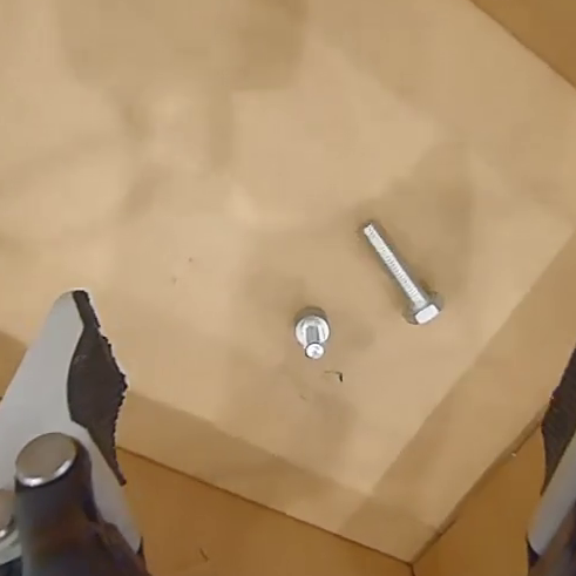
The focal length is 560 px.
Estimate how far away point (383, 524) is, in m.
0.25
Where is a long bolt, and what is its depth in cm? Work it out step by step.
Location: (404, 278)
Edges: (376, 222), (430, 322)
Span in the image = sqrt((430 - 376)^2 + (322 - 222)^2) = 114 px
True span ≈ 4.0 cm
Depth = focal length * true span / span in the image = 560 * 4.0 / 114 = 19.6 cm
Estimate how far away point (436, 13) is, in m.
0.17
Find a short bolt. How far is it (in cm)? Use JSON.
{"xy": [313, 332], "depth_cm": 20.0}
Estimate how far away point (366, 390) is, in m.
0.22
